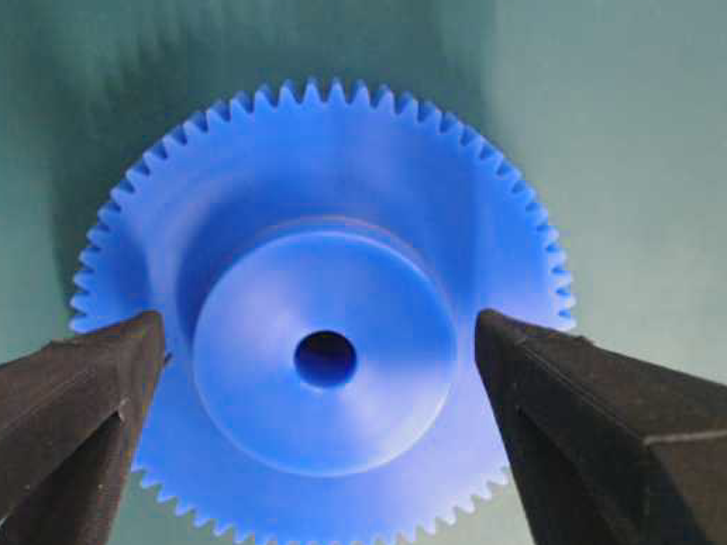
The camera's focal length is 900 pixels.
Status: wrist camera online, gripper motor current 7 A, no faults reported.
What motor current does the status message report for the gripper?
7 A
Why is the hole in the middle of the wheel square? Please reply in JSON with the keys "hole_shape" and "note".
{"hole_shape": "round", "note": "The hole in the middle is round, not square."}
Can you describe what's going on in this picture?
A blue toothed wheel with a raised round hub lies on a plain greenish surface, seen from above. Two dark gripper fingers reach in from the lower left and lower right, on either side of the hub.
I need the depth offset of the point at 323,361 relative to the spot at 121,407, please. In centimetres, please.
Roughly 3.5 cm farther from the camera.
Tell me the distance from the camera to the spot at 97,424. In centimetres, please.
About 13.3 cm.
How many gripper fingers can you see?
There are two gripper fingers in view.
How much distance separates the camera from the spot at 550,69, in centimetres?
It's roughly 18.3 cm from the lens.
